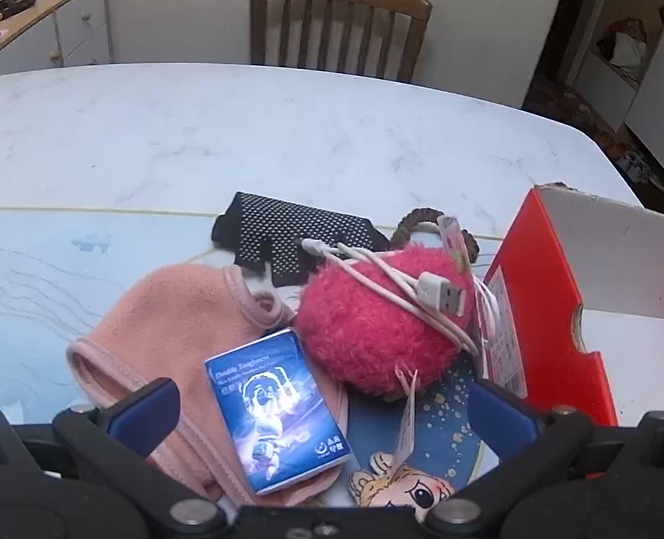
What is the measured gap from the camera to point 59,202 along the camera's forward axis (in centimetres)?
38.7

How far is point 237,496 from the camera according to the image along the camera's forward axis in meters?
0.217

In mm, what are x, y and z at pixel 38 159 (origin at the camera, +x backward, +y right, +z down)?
(-431, -345, -132)

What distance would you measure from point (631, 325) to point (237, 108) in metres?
0.510

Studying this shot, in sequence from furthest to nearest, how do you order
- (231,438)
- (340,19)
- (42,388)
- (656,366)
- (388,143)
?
(340,19) → (388,143) → (656,366) → (42,388) → (231,438)

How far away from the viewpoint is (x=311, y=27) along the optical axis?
1130 millimetres

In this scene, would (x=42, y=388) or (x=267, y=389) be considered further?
(x=42, y=388)

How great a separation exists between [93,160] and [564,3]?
10.495 feet

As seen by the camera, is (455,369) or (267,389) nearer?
(267,389)

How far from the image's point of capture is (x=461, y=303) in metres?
0.228

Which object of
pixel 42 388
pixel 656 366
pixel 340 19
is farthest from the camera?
pixel 340 19

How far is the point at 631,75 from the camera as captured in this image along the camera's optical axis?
213.7 cm

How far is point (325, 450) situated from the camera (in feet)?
0.723

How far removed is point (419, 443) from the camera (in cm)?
26.6

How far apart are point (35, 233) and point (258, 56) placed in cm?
97.6

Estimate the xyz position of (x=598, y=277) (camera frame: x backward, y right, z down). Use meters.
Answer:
(-0.339, 0.232, 0.006)

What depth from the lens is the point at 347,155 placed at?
48.3 cm

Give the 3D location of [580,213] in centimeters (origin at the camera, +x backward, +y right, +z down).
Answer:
(-29.8, 18.8, -4.3)

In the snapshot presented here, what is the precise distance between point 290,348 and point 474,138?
1.415ft

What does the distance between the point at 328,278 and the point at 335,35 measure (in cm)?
112.7

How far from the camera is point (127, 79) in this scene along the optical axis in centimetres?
56.9

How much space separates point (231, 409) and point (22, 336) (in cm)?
19.8

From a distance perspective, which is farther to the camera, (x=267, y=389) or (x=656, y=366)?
(x=656, y=366)
